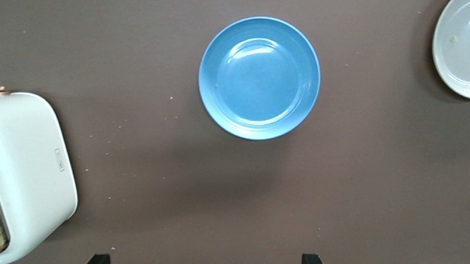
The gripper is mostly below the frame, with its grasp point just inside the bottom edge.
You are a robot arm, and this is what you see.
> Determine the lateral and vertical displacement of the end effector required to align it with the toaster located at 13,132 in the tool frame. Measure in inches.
Left by 10.9 in / up by 1.8 in
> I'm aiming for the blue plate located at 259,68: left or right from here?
Right
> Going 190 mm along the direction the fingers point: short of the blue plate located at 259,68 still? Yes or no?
Yes
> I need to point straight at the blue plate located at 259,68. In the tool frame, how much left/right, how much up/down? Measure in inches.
Right by 2.5 in / up by 5.7 in
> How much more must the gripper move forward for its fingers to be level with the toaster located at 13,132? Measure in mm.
266 mm
